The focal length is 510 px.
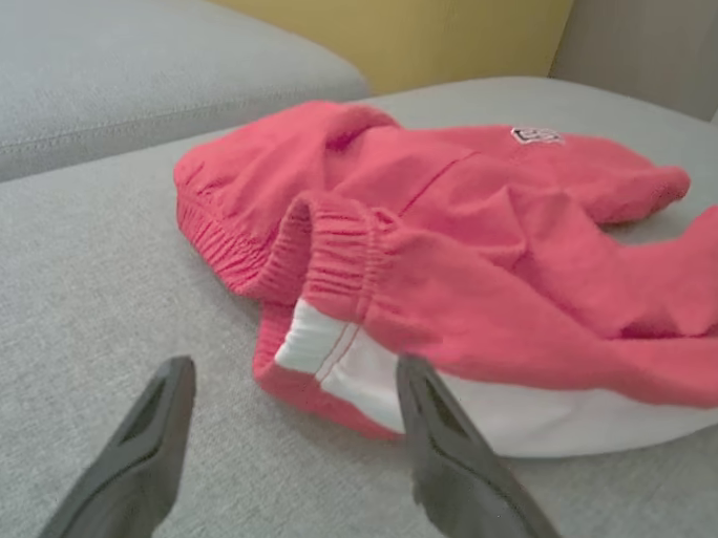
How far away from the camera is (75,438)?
0.14 m

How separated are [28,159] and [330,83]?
0.36 meters

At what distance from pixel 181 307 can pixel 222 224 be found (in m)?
0.04

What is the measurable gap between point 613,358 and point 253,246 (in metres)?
0.12

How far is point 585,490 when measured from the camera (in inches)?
6.27

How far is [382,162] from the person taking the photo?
198 mm

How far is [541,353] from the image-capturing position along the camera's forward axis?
0.15m

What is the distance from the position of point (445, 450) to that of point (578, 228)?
0.472 feet

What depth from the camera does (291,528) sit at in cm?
13.0

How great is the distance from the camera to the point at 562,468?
0.16 m

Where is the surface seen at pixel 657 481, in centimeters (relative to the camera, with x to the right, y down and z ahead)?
(9.6, 6.9, 16.8)

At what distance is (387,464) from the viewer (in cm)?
15.2

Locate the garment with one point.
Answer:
(511,256)

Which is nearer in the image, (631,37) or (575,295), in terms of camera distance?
(575,295)

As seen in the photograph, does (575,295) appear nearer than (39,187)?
Yes

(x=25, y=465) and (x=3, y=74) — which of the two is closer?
(x=25, y=465)

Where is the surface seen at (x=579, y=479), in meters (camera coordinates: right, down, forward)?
(0.069, 0.066, 0.162)

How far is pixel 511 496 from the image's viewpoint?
0.07m
